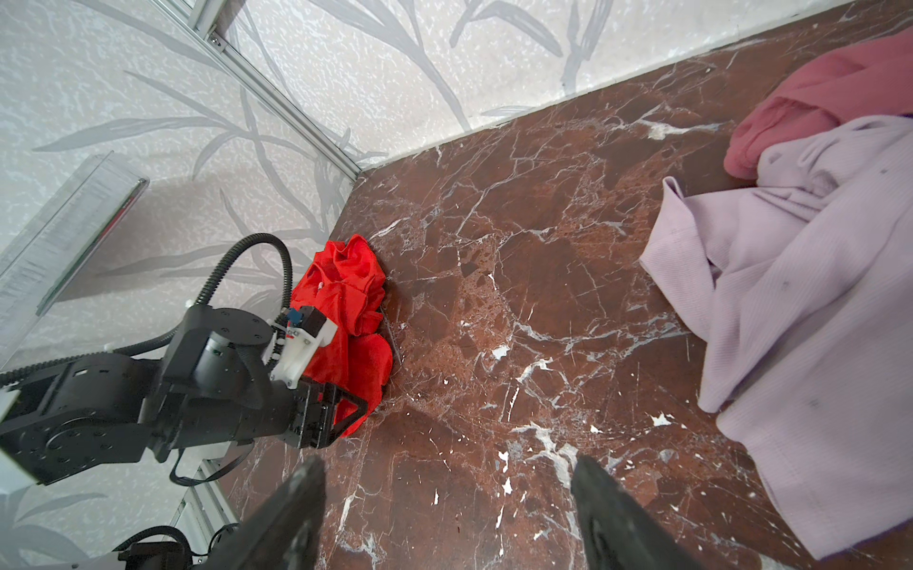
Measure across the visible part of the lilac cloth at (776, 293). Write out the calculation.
Real size ~ 22.5 cm
Endpoints: (776, 145), (776, 508)
Size in pixels = 508 - 145 = 363 px
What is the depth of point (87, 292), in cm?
55.7
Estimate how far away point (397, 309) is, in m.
0.509
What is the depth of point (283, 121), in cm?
77.2
